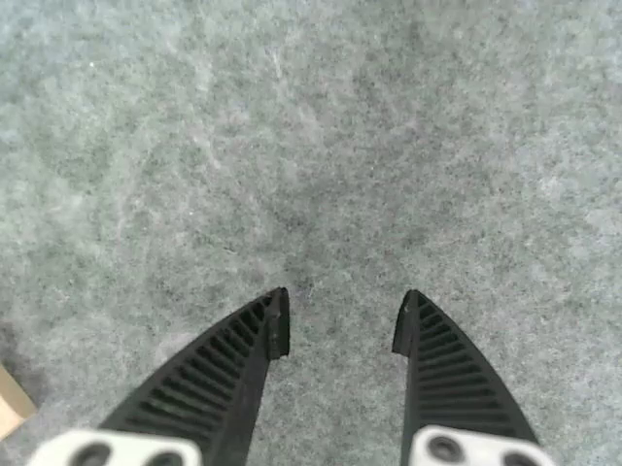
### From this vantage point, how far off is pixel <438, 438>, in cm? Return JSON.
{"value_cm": 7.7}

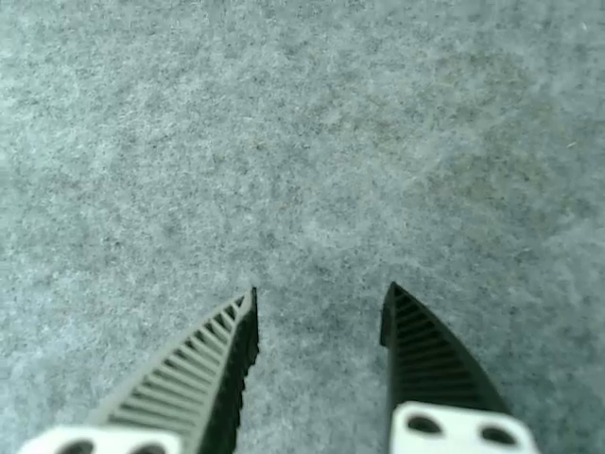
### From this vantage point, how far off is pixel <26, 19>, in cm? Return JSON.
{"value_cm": 22.1}

